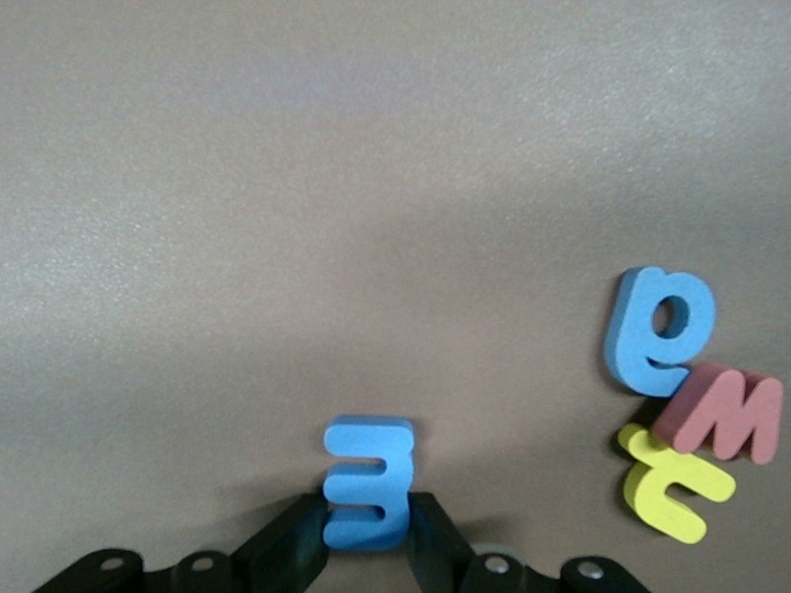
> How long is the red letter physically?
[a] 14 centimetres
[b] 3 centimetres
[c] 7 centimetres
b
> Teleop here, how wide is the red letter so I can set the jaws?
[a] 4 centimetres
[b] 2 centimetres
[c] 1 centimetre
b
